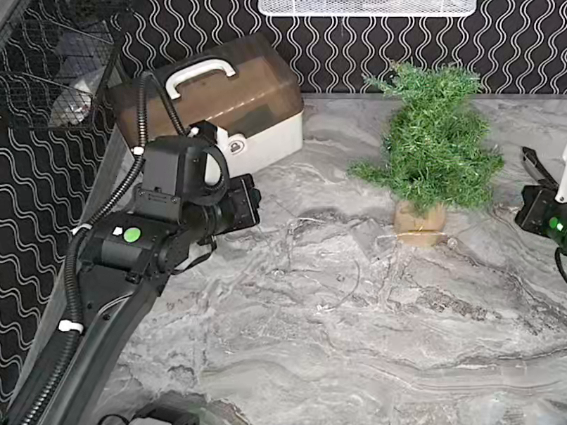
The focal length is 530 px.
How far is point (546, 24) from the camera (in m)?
1.116
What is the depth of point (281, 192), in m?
1.062
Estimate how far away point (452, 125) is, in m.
0.850
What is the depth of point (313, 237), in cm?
100.0
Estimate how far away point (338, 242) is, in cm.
99.4
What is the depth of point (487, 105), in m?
1.220
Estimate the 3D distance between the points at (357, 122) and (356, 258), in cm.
33.6
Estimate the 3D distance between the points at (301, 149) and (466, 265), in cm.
41.2
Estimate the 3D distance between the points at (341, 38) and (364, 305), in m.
0.578
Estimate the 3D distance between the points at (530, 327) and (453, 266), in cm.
16.3
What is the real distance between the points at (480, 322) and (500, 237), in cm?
17.6
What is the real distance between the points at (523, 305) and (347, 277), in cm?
31.0
